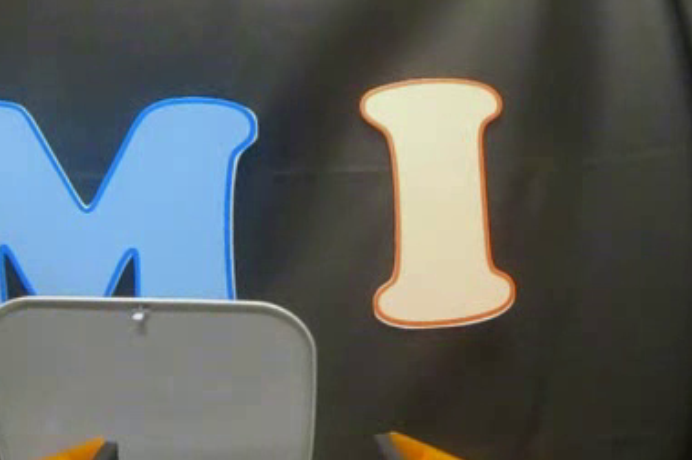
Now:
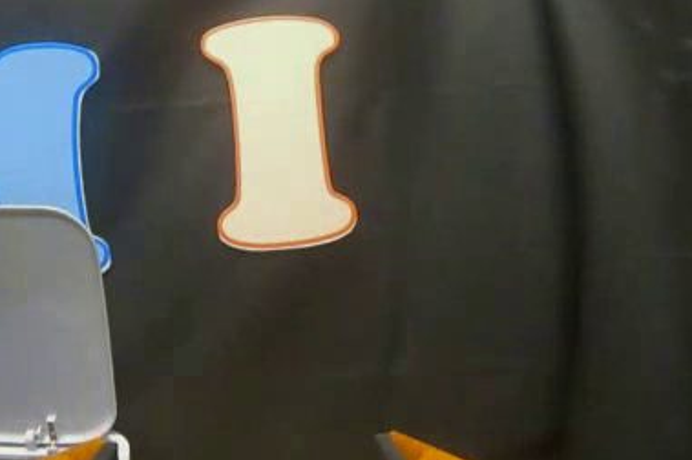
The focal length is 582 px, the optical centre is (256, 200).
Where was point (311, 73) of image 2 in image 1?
[474, 142]
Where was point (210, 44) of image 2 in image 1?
[371, 107]
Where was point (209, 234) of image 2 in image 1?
[363, 310]
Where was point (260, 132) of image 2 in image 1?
[421, 203]
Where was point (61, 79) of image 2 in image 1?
[214, 138]
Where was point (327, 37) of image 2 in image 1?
[490, 103]
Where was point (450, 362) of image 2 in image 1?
[590, 439]
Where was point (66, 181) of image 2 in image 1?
[216, 250]
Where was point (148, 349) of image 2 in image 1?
hidden
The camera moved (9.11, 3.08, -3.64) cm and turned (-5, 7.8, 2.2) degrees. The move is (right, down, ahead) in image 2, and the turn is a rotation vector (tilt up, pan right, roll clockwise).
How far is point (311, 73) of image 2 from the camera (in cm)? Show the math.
In image 1: (474, 142)
Lens distortion: too large to triangulate
Estimated depth ≈ 67.0 cm
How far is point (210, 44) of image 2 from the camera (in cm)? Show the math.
In image 1: (371, 107)
Lens distortion: too large to triangulate
Estimated depth ≈ 64.2 cm
